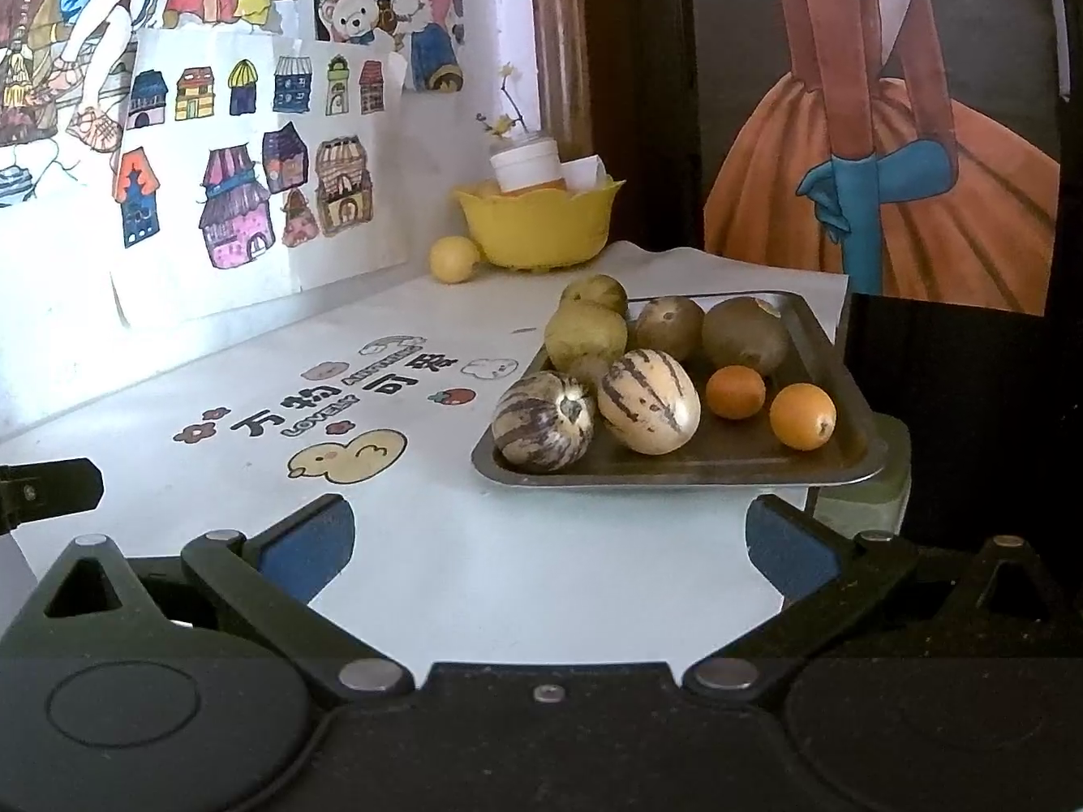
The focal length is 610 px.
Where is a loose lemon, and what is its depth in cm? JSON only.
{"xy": [454, 259], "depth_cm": 67.8}
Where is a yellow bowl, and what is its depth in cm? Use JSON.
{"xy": [535, 229], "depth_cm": 67.0}
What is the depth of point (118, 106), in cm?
36.9
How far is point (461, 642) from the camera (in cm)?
19.3
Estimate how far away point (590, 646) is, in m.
0.189
